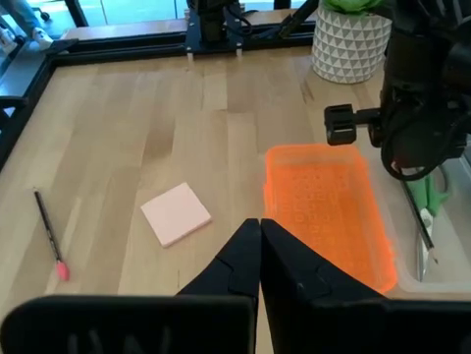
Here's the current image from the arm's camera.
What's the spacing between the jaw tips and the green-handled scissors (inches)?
16.0
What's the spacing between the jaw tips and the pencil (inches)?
15.1
